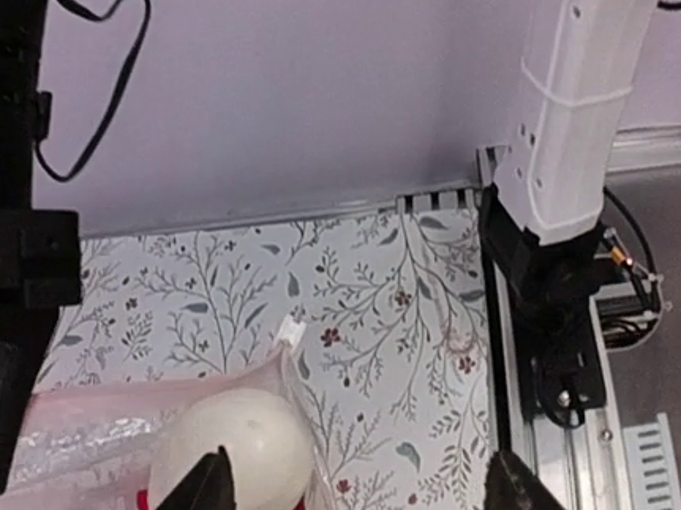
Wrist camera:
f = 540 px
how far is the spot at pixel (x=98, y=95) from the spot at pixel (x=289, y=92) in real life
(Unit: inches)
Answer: around 8.9 in
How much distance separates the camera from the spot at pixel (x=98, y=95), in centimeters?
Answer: around 55.9 cm
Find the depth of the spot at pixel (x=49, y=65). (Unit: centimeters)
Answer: around 52.6 cm
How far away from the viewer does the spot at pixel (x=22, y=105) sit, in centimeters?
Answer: around 14.5 cm
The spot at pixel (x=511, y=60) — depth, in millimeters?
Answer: around 502 mm
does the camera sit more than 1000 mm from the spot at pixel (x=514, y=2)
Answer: no
